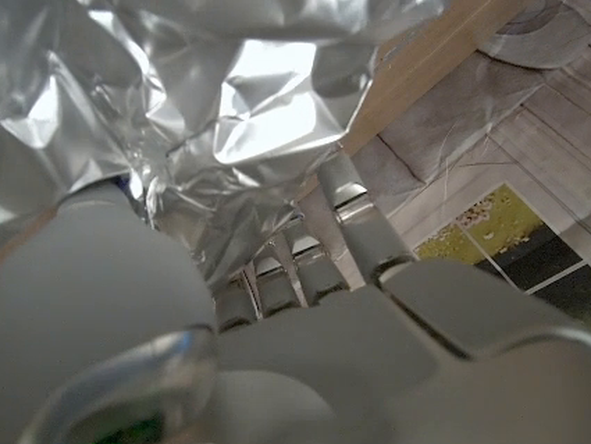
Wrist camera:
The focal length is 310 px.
How far from the camera would you say the surface at (454,139) is? I need it in millimeters. Leave out the unit. Answer: 515
depth of the surface at (398,135)
I need it in millimeters. Leave out the unit. Answer: 542
Calculate the distance from the surface at (438,231) to the surface at (454,139). I need it in millimeters. Leave out the unit. Answer: 128
What is the distance between the camera and the surface at (533,59)? I need it in millimeters. Leave out the unit. Answer: 492
If you stretched a string from the surface at (314,212) straight to the surface at (545,213), how long would it be? I need it in millimeters. Leave out the unit. Answer: 313
Please report the distance between the lens and the surface at (541,43). I need it in millimeters. Leave out the unit. Answer: 490
